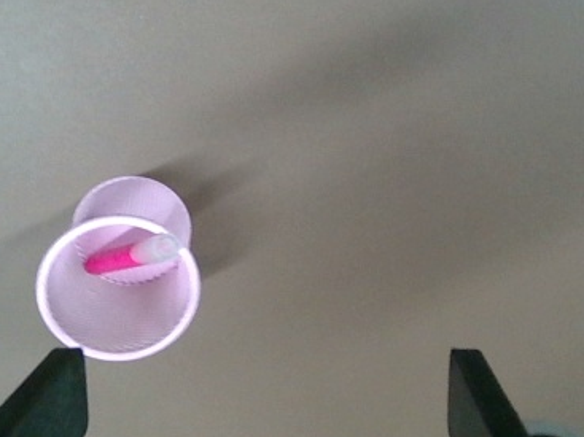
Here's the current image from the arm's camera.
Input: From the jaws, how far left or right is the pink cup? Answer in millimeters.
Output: Left by 109 mm
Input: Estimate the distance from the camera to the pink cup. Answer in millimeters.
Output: 410 mm
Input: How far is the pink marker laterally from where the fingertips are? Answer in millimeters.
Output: Left by 73 mm
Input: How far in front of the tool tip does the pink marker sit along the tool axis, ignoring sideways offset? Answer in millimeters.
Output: 185 mm
